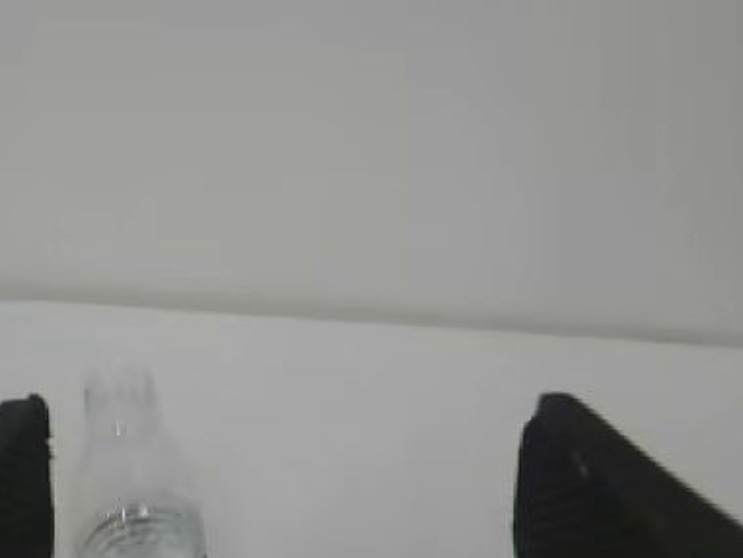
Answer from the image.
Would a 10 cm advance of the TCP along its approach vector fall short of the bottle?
Yes

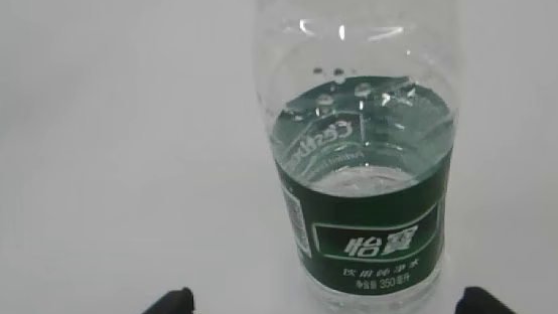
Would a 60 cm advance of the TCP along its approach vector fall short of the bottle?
No

